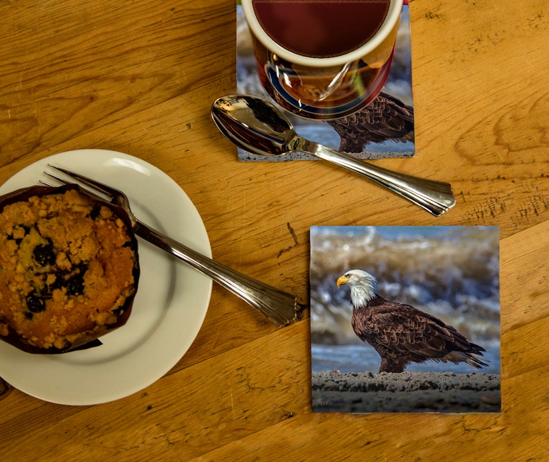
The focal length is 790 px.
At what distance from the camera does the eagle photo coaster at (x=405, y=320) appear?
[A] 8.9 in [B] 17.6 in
B
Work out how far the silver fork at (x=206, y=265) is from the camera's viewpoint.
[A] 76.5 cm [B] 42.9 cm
B
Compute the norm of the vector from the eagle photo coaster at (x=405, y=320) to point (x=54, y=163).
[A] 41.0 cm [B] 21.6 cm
B
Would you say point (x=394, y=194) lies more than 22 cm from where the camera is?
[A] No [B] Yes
B
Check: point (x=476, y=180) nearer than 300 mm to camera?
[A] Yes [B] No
B
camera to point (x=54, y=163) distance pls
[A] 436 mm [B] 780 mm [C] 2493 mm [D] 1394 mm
A
